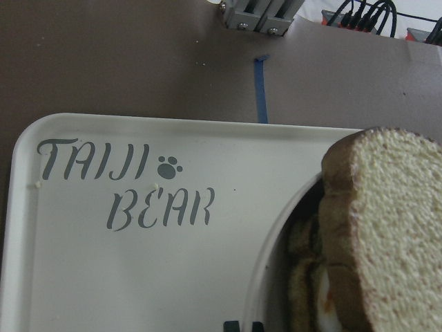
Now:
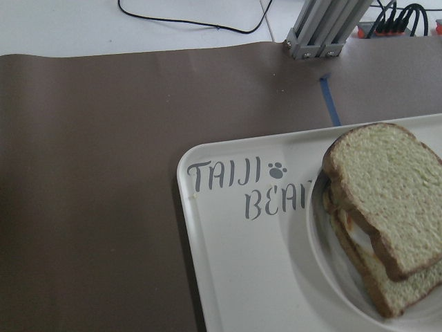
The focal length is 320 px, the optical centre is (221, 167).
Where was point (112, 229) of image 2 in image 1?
out of view
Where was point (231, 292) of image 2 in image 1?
out of view
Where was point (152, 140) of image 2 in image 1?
out of view
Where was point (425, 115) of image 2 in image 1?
hidden
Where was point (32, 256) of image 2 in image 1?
out of view
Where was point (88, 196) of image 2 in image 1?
out of view
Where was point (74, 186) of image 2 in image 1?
out of view
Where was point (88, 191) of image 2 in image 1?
out of view
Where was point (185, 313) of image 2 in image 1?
out of view
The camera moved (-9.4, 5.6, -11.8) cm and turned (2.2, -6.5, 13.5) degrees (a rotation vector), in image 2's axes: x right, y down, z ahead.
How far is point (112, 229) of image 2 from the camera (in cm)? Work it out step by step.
Match in image 1: out of view, so can't triangulate
Estimated depth: about 31.3 cm
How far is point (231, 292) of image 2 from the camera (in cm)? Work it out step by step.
Match in image 1: out of view, so can't triangulate
Estimated depth: about 30.5 cm
